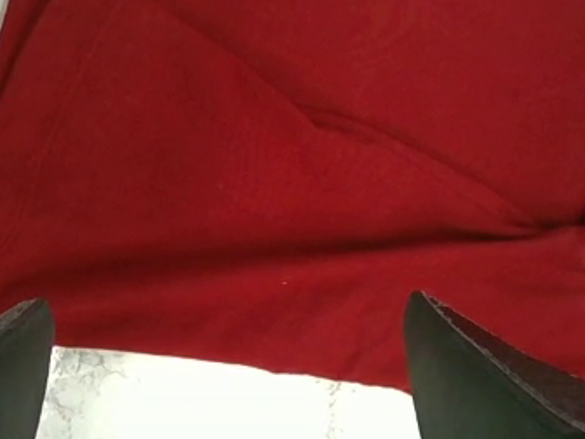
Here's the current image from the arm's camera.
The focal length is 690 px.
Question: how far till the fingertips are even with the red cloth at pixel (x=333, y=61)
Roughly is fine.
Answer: roughly 19cm

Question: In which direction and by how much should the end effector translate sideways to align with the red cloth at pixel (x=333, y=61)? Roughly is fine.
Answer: 5cm to the right

